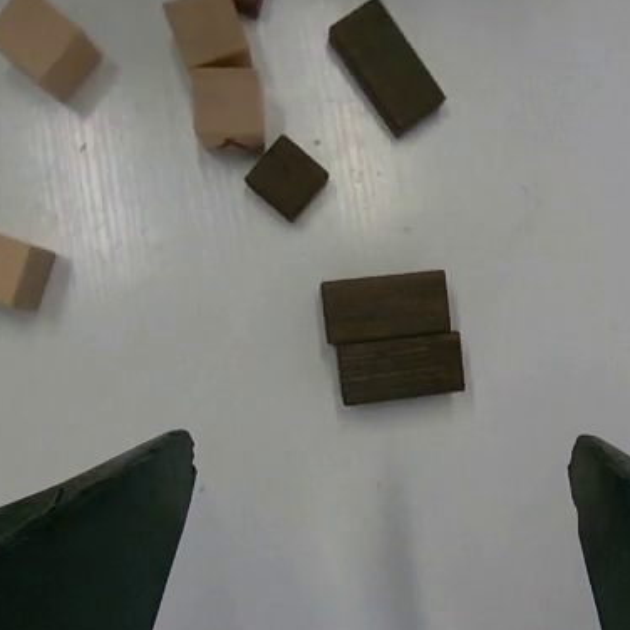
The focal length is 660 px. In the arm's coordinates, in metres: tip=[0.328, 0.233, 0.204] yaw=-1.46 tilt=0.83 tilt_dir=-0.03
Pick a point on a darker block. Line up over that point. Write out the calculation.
Darker block: pixel (384, 307)
Going straight down, the gripper lands at: (344, 388)
Gap right in the image ≈ 0.019 m
Gap up in the image ≈ 0.038 m
Image right, in the arm's axes = (cos(yaw), sin(yaw)) = (cos(-1.46), sin(-1.46)) = (0.111, -0.994)
Image up, in the arm's axes = (-sin(yaw), cos(yaw)) = (0.994, 0.111)
Move = gap right * image right + gap up * image up = 0.019 * (0.111, -0.994) + 0.038 * (0.994, 0.111) = (0.040, -0.015) m
New position = tip + move = (0.328, 0.233) + (0.040, -0.015) = (0.368, 0.218) m
Distance to move = sqrt(0.040^2 + (-0.015)^2) = 0.043 m
Lined up before moving (within 0.02 m)? 0.043 >= 0.02, so no
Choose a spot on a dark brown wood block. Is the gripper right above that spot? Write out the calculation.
Dark brown wood block: pixel (387, 69)
Going straight down, the gripper lands at: (344, 388)
Gap right in the image ≈ 0.022 m
Gap up in the image ≈ 0.153 m
Image right, in the arm's axes = (cos(yaw), sin(yaw)) = (cos(-1.46), sin(-1.46)) = (0.111, -0.994)
Image up, in the arm's axes = (-sin(yaw), cos(yaw)) = (0.994, 0.111)
Move = gap right * image right + gap up * image up = 0.022 * (0.111, -0.994) + 0.153 * (0.994, 0.111) = (0.155, -0.005) m
New position = tip + move = (0.328, 0.233) + (0.155, -0.005) = (0.483, 0.228) m
Distance to move = sqrt(0.155^2 + (-0.005)^2) = 0.155 m
Lined up (within 0.02 m)? 0.155 >= 0.02, so no
